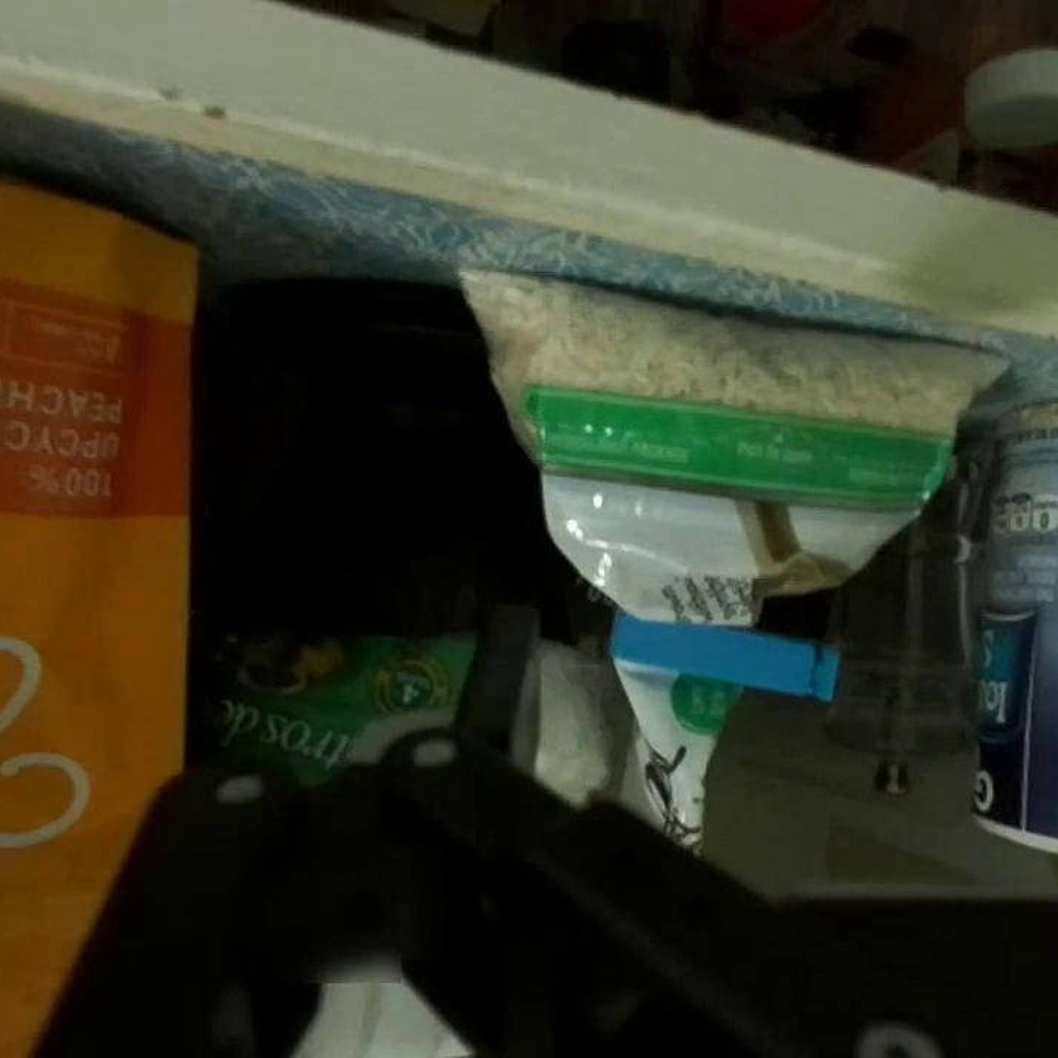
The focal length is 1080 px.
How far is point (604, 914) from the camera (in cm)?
8.4
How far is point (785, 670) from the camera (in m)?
0.29
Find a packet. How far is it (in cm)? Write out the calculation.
Position in the image: (735, 438)
Edge pixels: (683, 622), (733, 317)
Apparent size = √((733 − 683)² + (622 − 317)²) = 309 px
Actual size ≈ 8.0 cm
Depth = focal length × actual size ÷ apparent size = 1080 × 8.0 ÷ 309 = 28.0 cm
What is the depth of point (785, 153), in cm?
21.7
